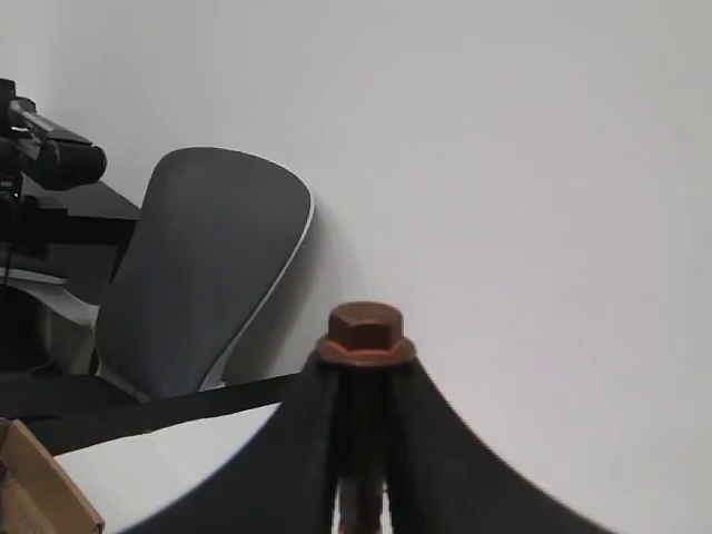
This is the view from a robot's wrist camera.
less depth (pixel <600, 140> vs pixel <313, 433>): pixel <313, 433>
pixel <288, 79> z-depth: 98.6 cm
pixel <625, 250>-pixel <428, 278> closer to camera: pixel <625, 250>
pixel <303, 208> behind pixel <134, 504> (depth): 43.4 cm
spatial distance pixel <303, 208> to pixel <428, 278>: 24.9 cm
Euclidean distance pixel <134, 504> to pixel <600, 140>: 61.4 cm
